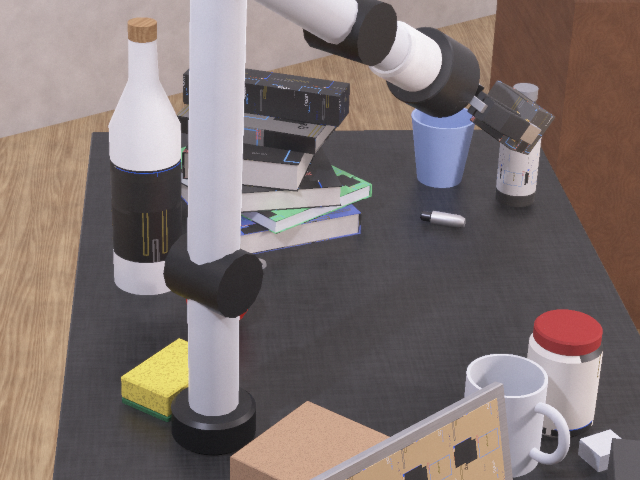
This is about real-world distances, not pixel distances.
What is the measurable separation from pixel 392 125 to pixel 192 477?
107.49 inches

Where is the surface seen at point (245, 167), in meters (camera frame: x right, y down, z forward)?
(-0.086, -0.083, 1.744)

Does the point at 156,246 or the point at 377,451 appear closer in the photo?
the point at 377,451

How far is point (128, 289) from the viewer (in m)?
1.666

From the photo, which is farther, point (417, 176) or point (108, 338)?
point (417, 176)

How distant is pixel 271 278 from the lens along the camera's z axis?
1.706 meters

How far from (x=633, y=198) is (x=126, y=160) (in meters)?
1.618

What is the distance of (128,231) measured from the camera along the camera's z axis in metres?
1.631

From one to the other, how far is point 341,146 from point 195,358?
0.710 metres

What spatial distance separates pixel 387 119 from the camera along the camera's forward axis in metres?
4.072

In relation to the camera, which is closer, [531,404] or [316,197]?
[531,404]

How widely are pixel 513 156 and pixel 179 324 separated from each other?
49.6cm

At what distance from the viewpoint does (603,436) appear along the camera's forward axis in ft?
4.660

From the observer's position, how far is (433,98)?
1.506m

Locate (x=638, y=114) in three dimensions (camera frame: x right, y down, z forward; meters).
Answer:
(0.609, -0.240, 2.902)

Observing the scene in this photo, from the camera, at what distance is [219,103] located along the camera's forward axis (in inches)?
49.59

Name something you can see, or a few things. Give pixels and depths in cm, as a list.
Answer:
- plug (443, 219): 182.4 cm
- bottle (144, 169): 159.3 cm

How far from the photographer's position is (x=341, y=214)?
179.0cm
